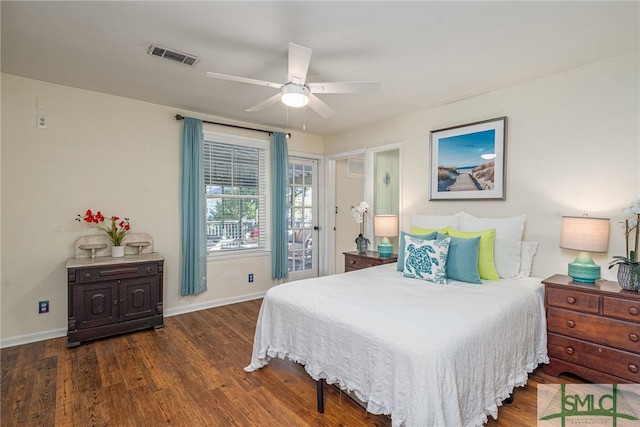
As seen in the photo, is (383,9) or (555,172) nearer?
(383,9)

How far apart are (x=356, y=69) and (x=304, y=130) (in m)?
2.35

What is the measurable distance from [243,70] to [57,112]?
208cm

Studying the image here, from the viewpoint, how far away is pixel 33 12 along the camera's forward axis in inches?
78.4

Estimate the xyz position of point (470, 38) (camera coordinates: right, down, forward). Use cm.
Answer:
(110, -128, 225)

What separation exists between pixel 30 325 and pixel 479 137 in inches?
198

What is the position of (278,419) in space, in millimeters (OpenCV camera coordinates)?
(-262, 1302, 1941)

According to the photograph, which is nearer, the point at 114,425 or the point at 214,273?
the point at 114,425

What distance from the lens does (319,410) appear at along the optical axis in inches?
79.0

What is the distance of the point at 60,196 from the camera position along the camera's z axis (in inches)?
127

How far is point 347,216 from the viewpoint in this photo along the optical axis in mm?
5508

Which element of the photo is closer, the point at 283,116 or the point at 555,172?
the point at 555,172

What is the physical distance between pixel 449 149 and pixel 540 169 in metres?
0.94

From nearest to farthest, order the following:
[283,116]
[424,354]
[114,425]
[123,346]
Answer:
[424,354], [114,425], [123,346], [283,116]

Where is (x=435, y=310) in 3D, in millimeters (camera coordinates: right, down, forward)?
(702, 589, 1866)

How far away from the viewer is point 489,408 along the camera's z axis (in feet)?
5.56

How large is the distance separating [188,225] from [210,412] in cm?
243

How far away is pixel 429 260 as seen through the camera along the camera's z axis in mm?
2652

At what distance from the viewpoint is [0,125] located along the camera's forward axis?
9.61 ft

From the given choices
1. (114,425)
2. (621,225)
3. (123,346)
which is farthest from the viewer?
(123,346)

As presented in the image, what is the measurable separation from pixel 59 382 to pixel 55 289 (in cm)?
124

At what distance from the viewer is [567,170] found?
277 centimetres

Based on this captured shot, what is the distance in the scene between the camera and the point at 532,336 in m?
2.33
